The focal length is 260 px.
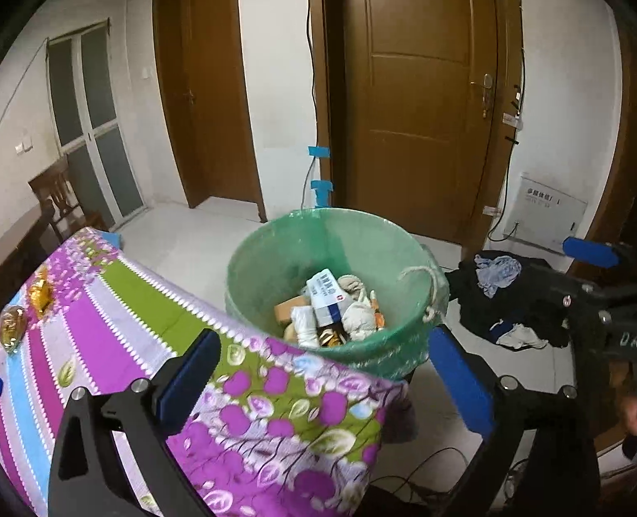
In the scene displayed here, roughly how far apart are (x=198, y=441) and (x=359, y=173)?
1.517 metres

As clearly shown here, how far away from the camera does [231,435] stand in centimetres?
14.4

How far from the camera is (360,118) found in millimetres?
1251

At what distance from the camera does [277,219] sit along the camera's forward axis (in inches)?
14.74

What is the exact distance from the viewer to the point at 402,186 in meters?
1.398

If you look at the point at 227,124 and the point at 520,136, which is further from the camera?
the point at 227,124

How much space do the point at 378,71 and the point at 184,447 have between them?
1.494m

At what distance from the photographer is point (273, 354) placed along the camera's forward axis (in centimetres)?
19.6

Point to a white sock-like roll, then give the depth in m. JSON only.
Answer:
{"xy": [305, 327], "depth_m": 0.330}

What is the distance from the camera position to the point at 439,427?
69.8 centimetres

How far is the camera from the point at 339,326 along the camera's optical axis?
35.9 centimetres

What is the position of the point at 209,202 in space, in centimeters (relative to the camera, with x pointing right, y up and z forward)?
(-99.0, 50.6, 212.3)

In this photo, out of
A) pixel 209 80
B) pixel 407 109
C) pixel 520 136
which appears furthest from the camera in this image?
pixel 209 80

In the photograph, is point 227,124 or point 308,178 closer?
point 308,178

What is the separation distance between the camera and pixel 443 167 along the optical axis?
1.219m

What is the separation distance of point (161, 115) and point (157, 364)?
219.7cm

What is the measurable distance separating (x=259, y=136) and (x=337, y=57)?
633mm

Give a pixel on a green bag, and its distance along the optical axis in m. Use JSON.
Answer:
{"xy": [281, 252], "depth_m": 0.400}

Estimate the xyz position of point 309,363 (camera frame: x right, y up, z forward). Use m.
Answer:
(-0.008, -0.083, 0.189)
